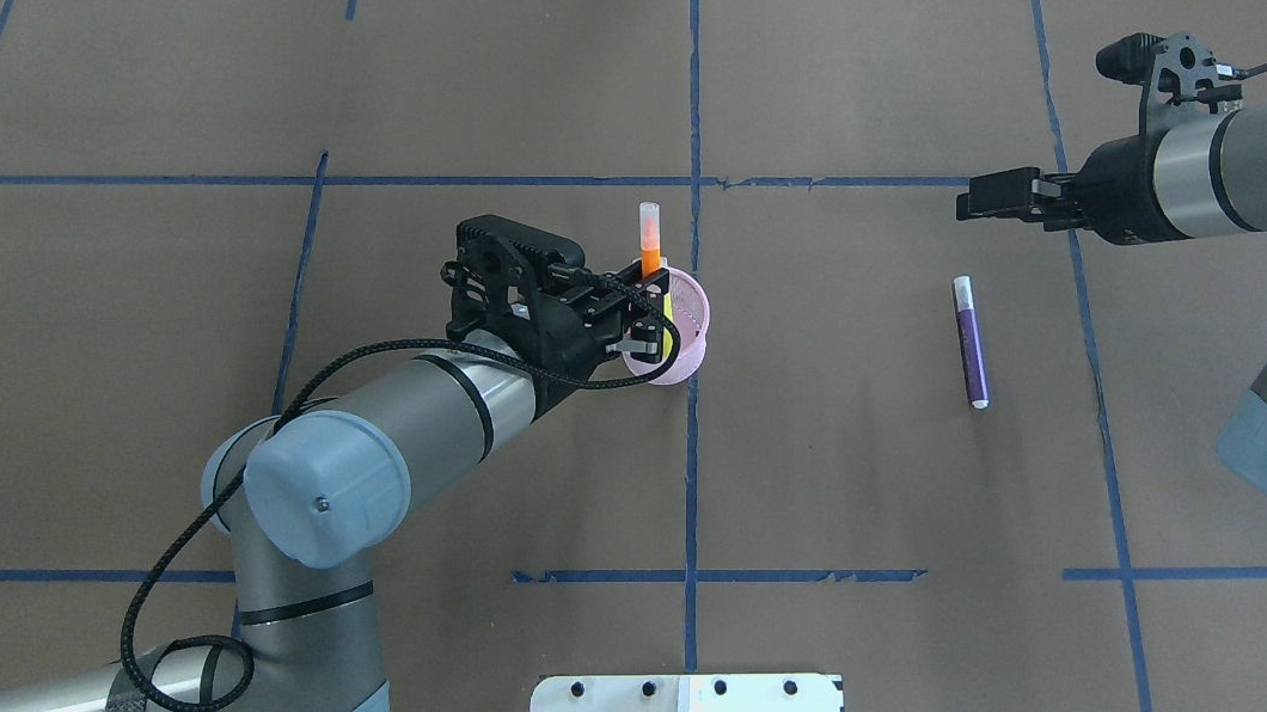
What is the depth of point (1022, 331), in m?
0.85
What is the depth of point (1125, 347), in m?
0.83
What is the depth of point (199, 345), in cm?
82.6
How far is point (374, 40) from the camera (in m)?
0.96
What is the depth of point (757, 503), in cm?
78.0
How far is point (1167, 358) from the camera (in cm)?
83.2
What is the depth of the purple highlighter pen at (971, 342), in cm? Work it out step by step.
Edges: (959, 274), (983, 410)
Real size: about 13.8 cm
Size in pixels = sqrt((983 - 959)^2 + (410 - 274)^2) = 138 px
Focal length: about 840 px
Distance = focal length * real size / size in pixels = 840 * 13.8 / 138 = 84.0 cm
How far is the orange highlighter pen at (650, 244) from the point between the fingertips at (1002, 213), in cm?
29.6
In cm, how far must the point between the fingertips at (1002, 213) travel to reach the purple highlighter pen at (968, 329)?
16.8
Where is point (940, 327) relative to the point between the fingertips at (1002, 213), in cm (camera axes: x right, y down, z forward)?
-1.4, 10.4, 14.3
